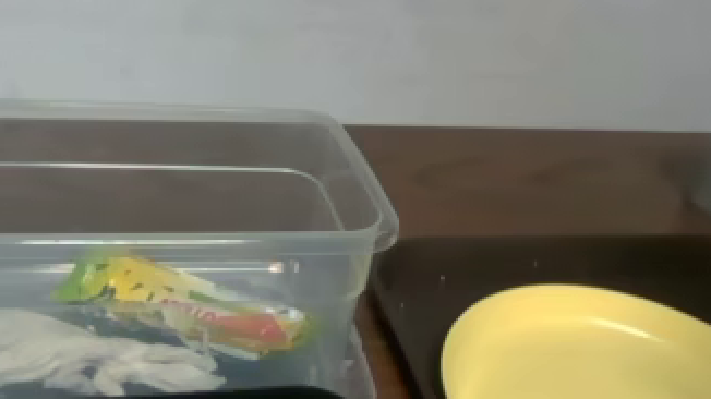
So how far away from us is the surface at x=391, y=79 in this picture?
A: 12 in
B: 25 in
B
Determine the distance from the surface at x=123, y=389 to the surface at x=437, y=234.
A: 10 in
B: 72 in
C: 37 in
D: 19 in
A
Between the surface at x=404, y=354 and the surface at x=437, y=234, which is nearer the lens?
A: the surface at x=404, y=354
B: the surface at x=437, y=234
A
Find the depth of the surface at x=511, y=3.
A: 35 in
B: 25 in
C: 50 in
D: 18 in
B
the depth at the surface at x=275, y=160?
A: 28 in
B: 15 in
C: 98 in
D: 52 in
B
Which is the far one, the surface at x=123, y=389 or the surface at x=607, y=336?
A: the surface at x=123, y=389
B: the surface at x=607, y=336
B
